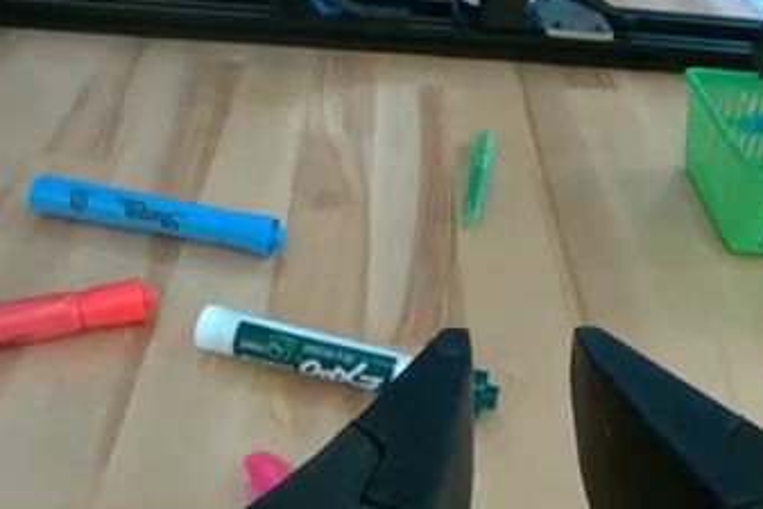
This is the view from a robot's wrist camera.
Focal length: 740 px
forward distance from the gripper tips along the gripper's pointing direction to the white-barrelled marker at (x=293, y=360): 6.0 inches
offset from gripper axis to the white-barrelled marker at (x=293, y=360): Left by 3.0 inches, then down by 3.4 inches
